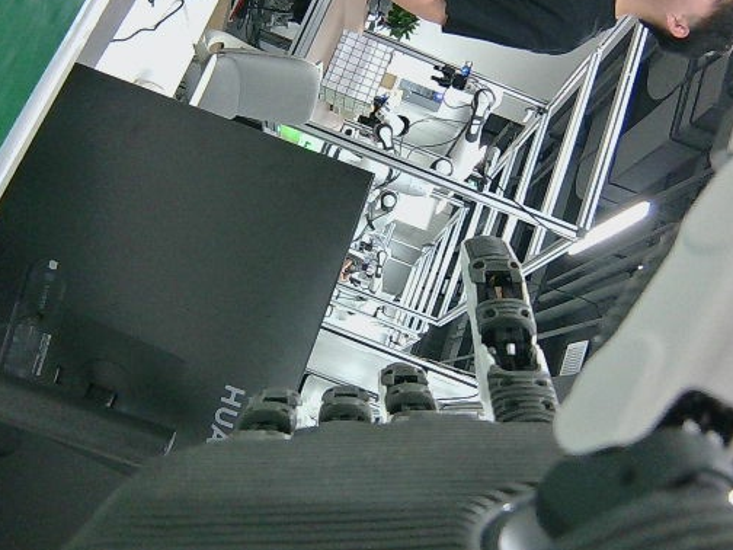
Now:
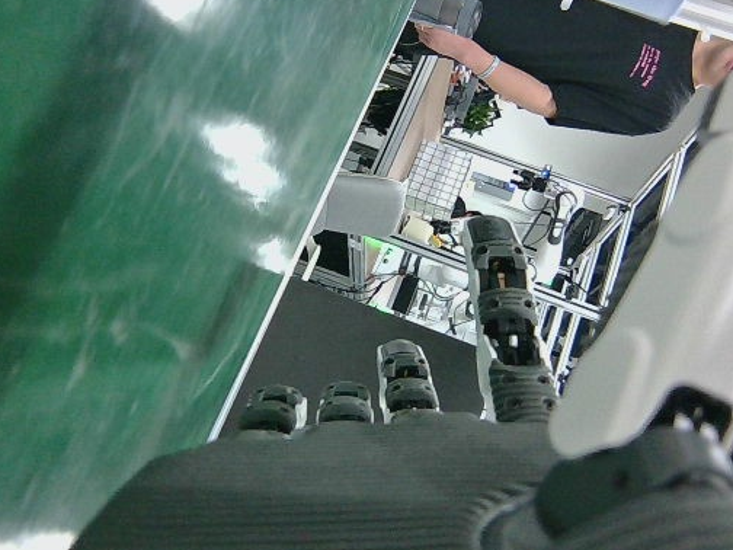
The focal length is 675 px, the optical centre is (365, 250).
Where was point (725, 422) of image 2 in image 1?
on the gripper
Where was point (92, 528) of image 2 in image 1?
on the gripper
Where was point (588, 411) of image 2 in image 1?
on the gripper
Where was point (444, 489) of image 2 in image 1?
on the gripper
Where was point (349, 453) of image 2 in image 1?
on the gripper
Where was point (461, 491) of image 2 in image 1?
on the gripper
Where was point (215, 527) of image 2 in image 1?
on the gripper
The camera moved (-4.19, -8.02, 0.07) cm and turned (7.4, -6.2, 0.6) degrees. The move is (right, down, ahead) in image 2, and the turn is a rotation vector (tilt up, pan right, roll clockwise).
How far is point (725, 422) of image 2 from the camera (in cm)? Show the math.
In image 1: it moves with the camera, so can't triangulate
Depth by eye ≈ 7.7 cm
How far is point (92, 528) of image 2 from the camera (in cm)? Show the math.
In image 1: it moves with the camera, so can't triangulate
Depth by eye ≈ 8.5 cm
